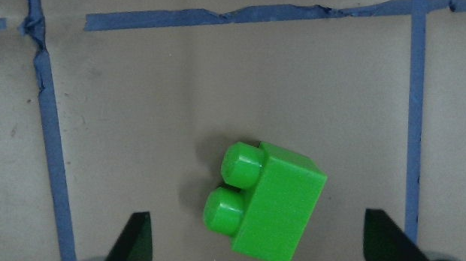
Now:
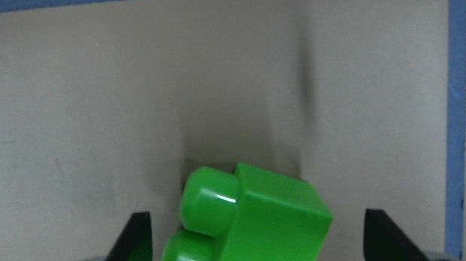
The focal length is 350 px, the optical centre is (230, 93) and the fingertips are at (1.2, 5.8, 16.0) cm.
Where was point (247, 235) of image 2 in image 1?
[268, 189]
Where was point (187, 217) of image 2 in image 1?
[227, 175]
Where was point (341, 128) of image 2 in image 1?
[334, 120]
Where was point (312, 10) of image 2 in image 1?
[317, 38]
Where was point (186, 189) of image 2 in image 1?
[226, 156]
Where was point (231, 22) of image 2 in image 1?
[262, 43]
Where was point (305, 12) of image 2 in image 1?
[313, 39]
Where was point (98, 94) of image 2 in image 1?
[167, 89]
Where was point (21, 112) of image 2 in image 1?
[113, 99]
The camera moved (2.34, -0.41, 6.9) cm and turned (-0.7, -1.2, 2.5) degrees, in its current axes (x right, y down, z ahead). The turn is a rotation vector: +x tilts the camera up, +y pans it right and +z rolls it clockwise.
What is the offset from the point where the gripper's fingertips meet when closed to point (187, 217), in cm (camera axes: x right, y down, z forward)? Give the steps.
Same point in image 1: (227, 175)
Lens distortion: small
Corrected for the turn = (227, 175) rotated by (0.7, 1.2, -2.5) degrees = (238, 170)
Shift in x = 238 - 187 = 51 px
Pixels from centre = 238 - 230 = 8 px
Depth = (focal length * move right - pixels from centre * move ahead) / shift = (350 * 2.34 - 8 * 6.9) / 51 = (819 - 55.2) / 51 = 763.8 / 51 = 15.0 cm
Right of the camera = (x - centre x) * depth / focal length = (187 - 230) * 15.0 / 350 = -1.8 cm
Down from the camera = (y - centre y) * depth / focal length = (217 - 93) * 15.0 / 350 = 5.3 cm
Offset = (right, down, depth) - fingertips = (-1.8, 5.3, 15.0) - (1.2, 5.8, 16.0) = (-3.0, -0.5, -1.0) cm
Between the fingers? maybe
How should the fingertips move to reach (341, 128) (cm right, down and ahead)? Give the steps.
Same point in image 1: (334, 120)
Lens distortion: small
Corrected for the turn = (334, 120) rotated by (0.7, 1.2, -2.5) degrees = (343, 111)
Shift in y = 111 - 128 = -17 px
Pixels from centre = 111 - 93 = 18 px
Depth = (focal length * move down - pixels from centre * move ahead) / shift = (350 * (-0.41) - 18 * 6.9) / (-17) = (-143.5 - 124.2) / (-17) = -267.7 / (-17) = 15.7 cm
Right of the camera = (x - centre x) * depth / focal length = (341 - 230) * 15.7 / 350 = 5.0 cm
Down from the camera = (y - centre y) * depth / focal length = (128 - 93) * 15.7 / 350 = 1.6 cm
Offset = (right, down, depth) - fingertips = (5.0, 1.6, 15.7) - (1.2, 5.8, 16.0) = (3.8, -4.2, -0.3) cm
Between the fingers? no
